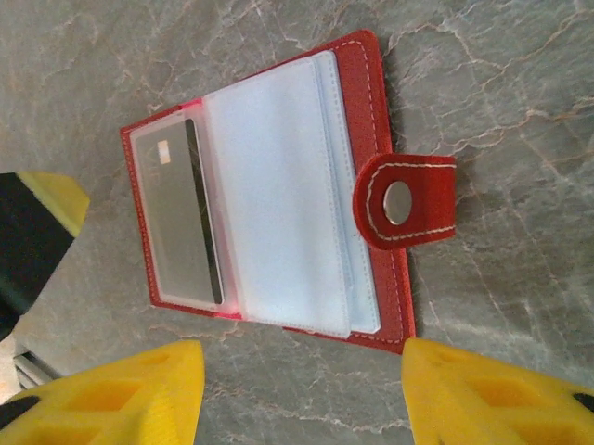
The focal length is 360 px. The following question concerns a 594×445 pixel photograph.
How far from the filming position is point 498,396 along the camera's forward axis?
0.07 meters

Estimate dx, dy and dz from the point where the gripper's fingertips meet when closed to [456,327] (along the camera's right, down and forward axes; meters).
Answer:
(0.049, -0.001, 0.021)

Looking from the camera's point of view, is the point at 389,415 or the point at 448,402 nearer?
the point at 448,402

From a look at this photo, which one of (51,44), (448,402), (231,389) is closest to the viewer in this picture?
(448,402)

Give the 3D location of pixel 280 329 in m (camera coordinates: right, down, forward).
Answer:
(-0.009, 0.050, 0.164)

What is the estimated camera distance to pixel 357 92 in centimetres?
11.1

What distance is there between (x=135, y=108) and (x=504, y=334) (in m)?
0.20

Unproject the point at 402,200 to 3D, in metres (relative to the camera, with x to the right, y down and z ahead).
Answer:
(0.023, -0.004, 0.082)

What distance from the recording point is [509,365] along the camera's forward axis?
0.07 metres

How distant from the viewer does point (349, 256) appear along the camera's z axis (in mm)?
123

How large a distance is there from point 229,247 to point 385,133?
0.278 feet

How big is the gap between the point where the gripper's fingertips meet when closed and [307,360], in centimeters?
7.0

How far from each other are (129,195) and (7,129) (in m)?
0.22

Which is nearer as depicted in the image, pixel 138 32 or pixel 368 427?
pixel 368 427

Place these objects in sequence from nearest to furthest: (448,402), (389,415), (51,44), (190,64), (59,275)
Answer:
(448,402) < (389,415) < (190,64) < (51,44) < (59,275)

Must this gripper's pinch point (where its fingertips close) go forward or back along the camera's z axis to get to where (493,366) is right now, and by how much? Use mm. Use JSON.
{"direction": "back", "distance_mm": 20}

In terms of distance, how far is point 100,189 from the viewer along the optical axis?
0.25 metres

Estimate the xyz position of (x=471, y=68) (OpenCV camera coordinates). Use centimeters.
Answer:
(4.6, -4.1, 9.7)

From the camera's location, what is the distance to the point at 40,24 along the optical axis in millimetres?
252

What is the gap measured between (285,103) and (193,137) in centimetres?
5.5

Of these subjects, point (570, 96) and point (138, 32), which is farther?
point (138, 32)

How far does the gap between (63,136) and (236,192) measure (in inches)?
7.73

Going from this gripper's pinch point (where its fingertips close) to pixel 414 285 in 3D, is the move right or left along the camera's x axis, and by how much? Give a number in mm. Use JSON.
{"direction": "right", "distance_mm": 37}

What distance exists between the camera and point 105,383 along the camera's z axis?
7.1 cm

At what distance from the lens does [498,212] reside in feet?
0.33

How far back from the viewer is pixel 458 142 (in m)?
0.10
